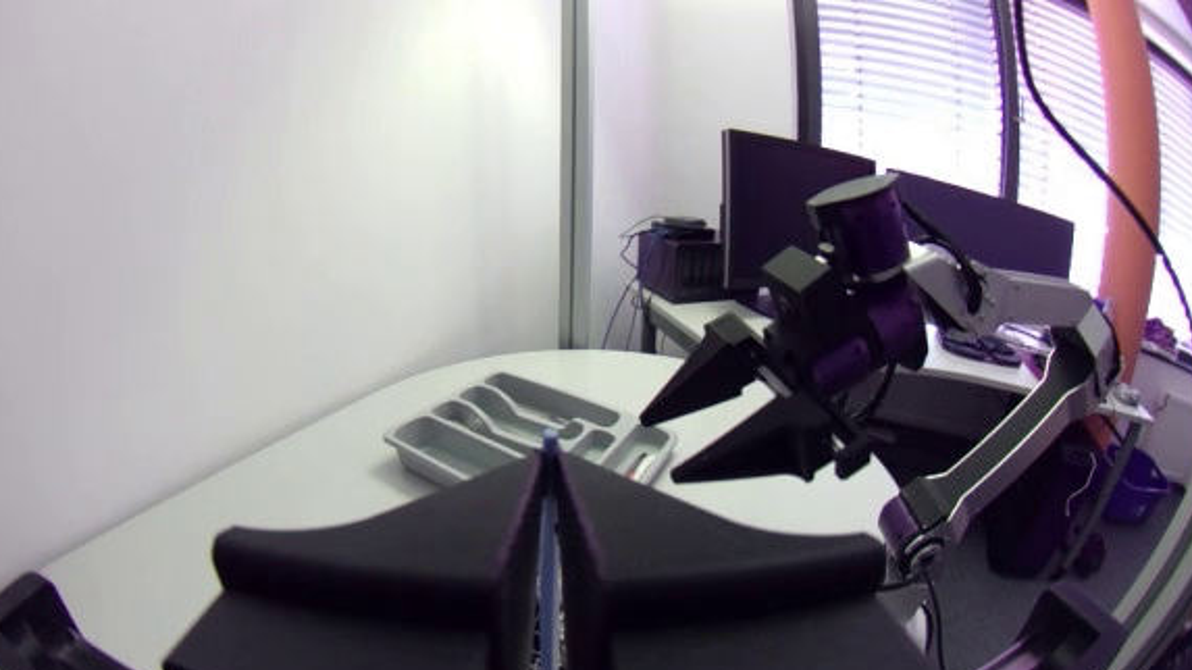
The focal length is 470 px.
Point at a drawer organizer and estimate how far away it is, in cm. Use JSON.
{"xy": [450, 448], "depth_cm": 70.5}
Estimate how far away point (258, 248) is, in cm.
66.2
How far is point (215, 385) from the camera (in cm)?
62.9
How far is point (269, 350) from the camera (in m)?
0.711
